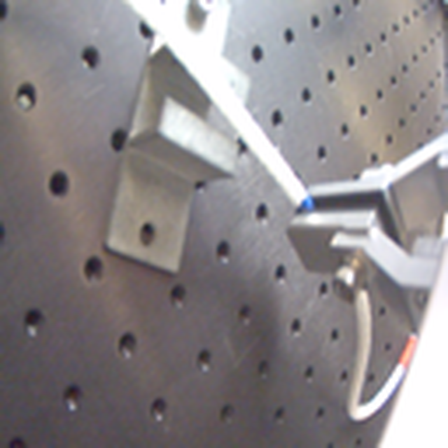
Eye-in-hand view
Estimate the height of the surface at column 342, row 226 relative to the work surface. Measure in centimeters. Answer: 5.5
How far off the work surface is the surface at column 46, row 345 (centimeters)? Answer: 0.0
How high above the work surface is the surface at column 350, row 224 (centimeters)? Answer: 5.9
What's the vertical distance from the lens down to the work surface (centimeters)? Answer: 12.3
